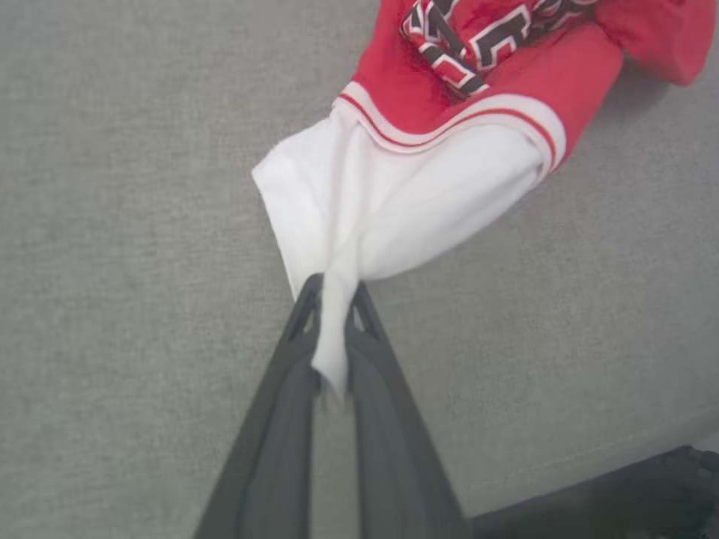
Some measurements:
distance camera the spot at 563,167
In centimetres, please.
20.8 centimetres or so.
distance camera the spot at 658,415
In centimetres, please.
19.2 centimetres or so.
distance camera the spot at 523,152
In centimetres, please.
12.4 centimetres or so.
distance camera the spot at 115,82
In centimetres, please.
18.1 centimetres or so.
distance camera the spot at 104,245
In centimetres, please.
16.0 centimetres or so.
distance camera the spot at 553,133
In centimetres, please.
12.7 centimetres or so.
